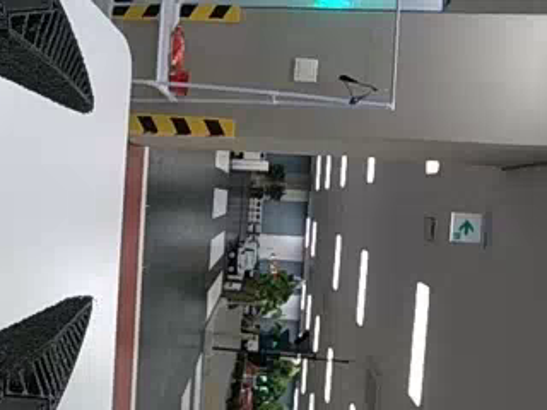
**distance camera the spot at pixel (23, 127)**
~0.30 metres

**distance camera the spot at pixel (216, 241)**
~7.11 metres

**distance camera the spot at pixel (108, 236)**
~0.48 metres

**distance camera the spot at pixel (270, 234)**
~10.83 metres

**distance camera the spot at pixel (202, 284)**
~5.83 metres

